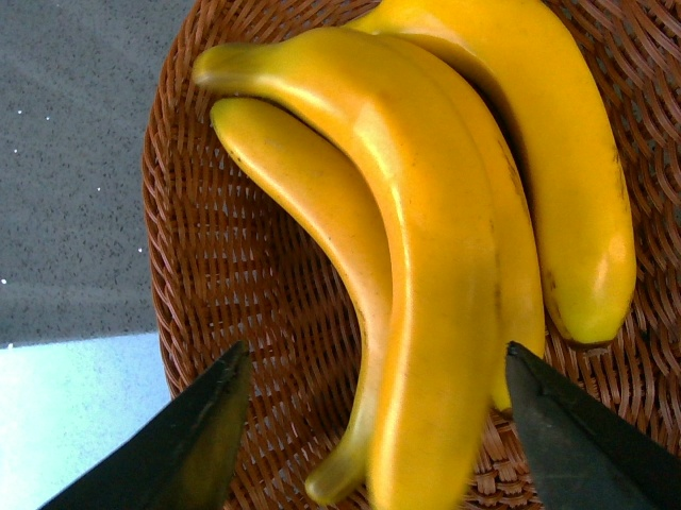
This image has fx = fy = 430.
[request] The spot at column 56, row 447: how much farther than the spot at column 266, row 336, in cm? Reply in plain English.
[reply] by 6.3 cm
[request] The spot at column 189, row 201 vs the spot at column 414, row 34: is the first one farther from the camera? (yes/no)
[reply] Yes
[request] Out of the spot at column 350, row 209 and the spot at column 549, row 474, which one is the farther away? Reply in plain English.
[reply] The spot at column 350, row 209, by depth.
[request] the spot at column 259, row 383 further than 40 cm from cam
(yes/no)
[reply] No
